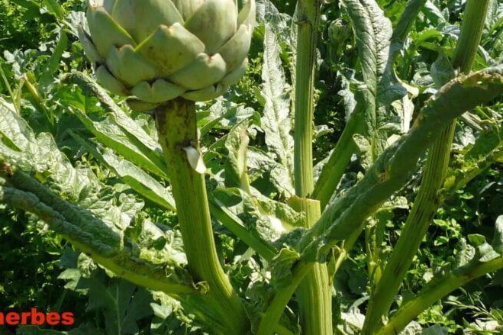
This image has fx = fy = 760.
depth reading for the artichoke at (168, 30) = 58 cm
